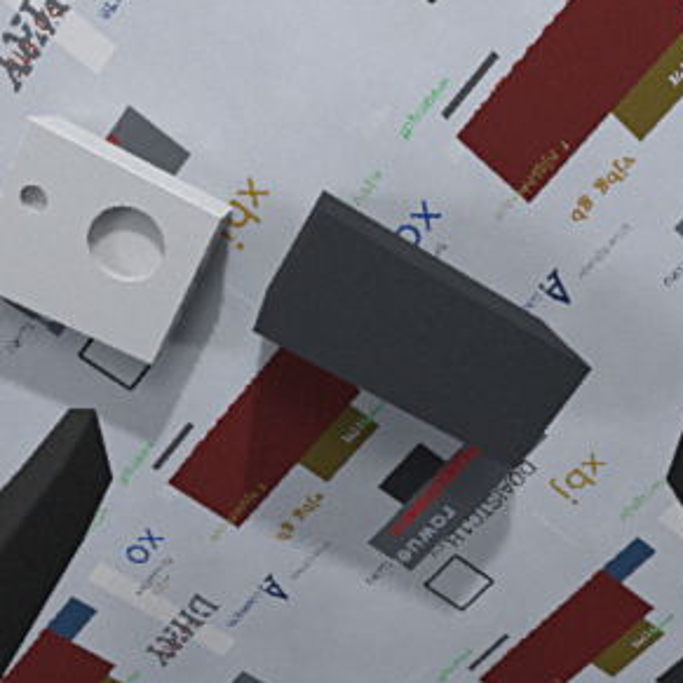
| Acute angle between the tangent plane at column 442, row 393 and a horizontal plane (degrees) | 0 |
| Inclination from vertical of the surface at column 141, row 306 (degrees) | 90 |
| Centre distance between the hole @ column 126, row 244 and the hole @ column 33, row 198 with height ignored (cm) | 3 |
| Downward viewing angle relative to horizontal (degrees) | 70 |
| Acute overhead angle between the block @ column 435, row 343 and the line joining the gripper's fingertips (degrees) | 30 |
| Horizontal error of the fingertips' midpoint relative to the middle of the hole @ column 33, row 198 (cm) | 11 |
